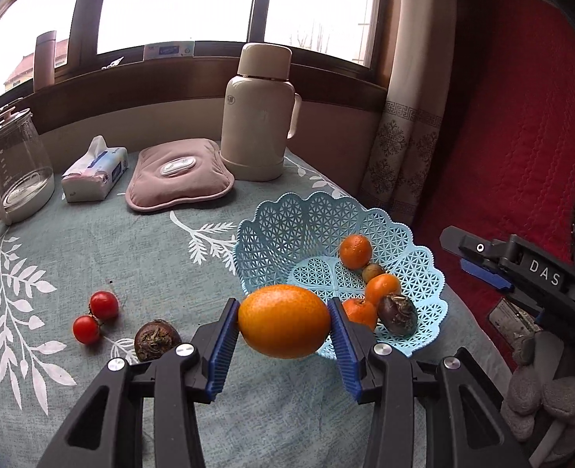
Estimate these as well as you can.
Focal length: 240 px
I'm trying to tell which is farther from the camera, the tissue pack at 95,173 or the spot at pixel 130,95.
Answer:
The spot at pixel 130,95
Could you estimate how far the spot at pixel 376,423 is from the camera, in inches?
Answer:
1.9 inches
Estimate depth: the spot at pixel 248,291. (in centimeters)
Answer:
17.5 centimeters
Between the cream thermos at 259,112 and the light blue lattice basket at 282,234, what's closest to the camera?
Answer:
The light blue lattice basket
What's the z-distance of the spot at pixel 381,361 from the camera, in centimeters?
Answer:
6.8 centimeters
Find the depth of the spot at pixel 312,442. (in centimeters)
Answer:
12.5 centimeters
